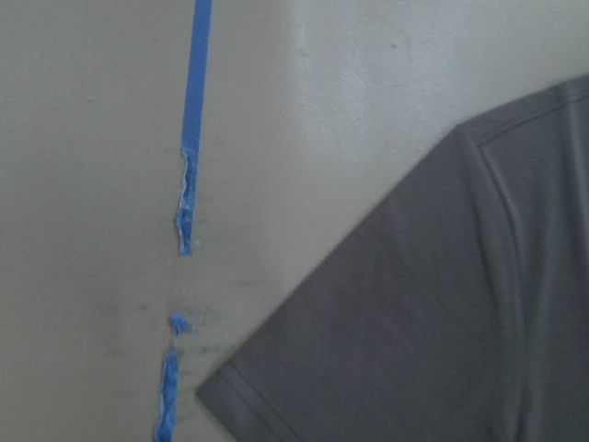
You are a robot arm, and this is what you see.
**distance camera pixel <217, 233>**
181 millimeters.

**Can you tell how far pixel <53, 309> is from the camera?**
168 millimeters.

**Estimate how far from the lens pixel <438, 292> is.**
184 millimeters.

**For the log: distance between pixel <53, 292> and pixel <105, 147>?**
63 millimeters.

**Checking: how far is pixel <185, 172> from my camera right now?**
185 millimeters.

